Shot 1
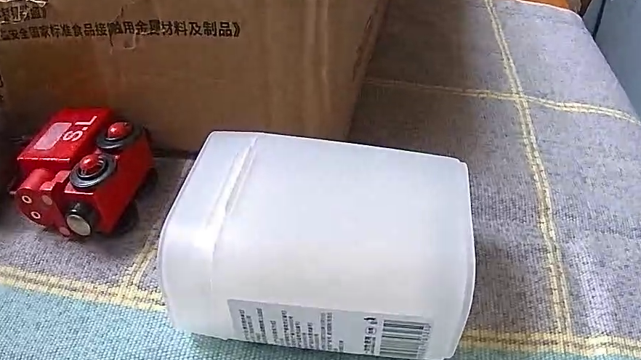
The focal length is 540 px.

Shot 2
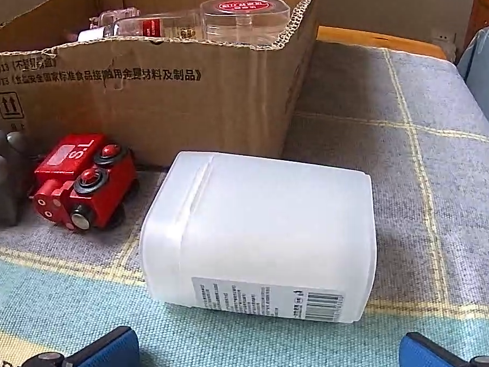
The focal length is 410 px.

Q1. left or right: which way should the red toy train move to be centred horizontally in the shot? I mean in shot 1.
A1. right

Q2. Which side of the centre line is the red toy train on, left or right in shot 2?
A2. left

